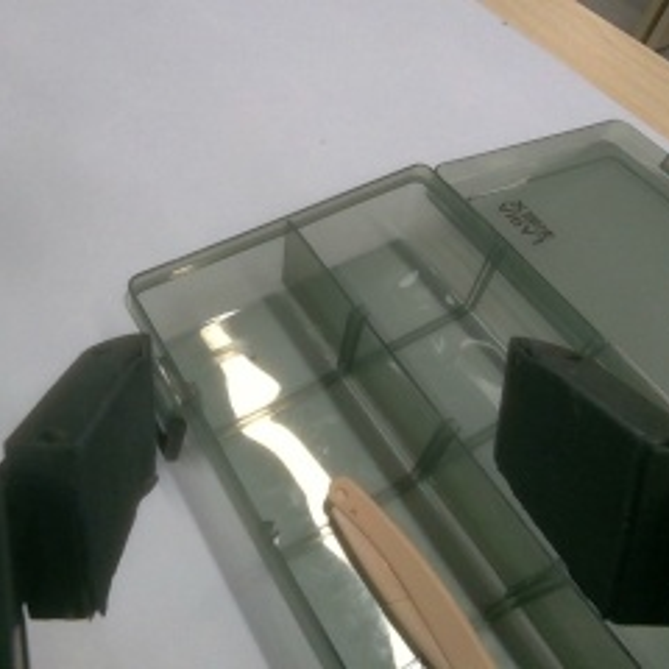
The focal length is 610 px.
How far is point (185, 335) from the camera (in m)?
0.243
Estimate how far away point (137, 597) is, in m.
0.190
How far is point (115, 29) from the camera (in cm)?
36.3
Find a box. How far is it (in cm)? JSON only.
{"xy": [631, 280], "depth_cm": 26.2}
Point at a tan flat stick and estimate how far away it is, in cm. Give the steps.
Position in the image: (405, 572)
Edge pixels: (378, 599), (428, 563)
Size in the image = √((428 − 378)² + (599 − 563)²) = 62 px
Real size ≈ 1.9 cm
Distance from the camera = focal length × real size ÷ size in the image = 610 × 1.9 ÷ 62 = 18.7 cm
